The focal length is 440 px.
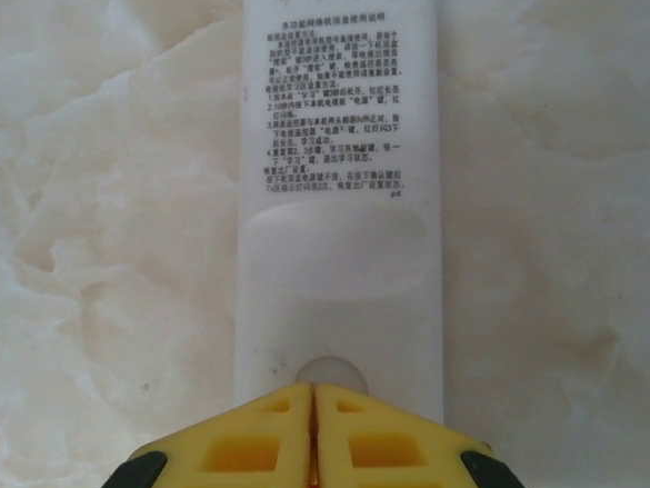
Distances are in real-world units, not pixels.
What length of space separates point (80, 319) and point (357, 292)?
0.082 meters

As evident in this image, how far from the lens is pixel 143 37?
0.426 ft

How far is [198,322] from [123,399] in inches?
1.22

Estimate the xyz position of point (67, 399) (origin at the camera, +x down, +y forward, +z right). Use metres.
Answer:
(0.045, 0.123, -0.075)

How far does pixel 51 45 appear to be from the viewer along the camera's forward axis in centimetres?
13.4

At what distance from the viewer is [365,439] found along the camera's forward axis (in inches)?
2.78

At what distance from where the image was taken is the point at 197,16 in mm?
128

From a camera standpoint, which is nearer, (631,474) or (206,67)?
(631,474)

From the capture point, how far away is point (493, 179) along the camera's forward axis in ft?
0.370

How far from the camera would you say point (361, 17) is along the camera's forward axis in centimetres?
11.1

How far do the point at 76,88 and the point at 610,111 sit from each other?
151 millimetres

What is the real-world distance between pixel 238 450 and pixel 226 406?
4.9 cm

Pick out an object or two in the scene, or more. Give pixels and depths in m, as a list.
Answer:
- long white remote [341, 191]: 0.108 m

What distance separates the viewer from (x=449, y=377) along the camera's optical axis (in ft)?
0.362

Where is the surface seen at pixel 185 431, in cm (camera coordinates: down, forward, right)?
(3.0, 7.0, -2.3)

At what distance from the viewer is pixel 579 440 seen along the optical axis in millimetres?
105
